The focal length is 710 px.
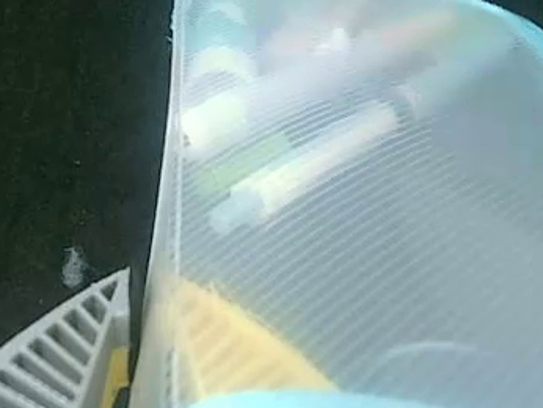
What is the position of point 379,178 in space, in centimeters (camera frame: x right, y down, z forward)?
(3.7, -0.9, 24.8)

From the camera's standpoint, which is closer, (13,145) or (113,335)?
(113,335)

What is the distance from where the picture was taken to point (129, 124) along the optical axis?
0.779ft

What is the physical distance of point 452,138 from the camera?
0.263 metres

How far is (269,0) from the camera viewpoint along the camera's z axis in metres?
0.260

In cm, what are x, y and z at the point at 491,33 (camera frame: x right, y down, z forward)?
(8.4, -6.5, 28.2)

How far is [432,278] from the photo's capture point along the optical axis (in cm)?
23.2

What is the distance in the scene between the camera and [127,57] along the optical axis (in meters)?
0.241

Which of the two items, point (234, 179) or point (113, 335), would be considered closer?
point (113, 335)

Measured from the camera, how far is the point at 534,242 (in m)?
0.245

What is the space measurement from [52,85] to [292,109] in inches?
3.28

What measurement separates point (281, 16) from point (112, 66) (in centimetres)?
6.6

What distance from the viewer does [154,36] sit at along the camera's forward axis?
0.244 meters

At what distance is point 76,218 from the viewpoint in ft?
0.762

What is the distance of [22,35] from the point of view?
236mm

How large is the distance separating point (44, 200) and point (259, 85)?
3.32 inches

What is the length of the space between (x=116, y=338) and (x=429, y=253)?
0.138 metres

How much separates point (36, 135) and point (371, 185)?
0.114m

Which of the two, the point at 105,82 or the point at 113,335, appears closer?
the point at 113,335

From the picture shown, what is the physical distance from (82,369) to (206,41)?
16.3cm

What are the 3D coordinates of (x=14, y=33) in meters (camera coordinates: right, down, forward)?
(-0.087, -0.058, 0.236)
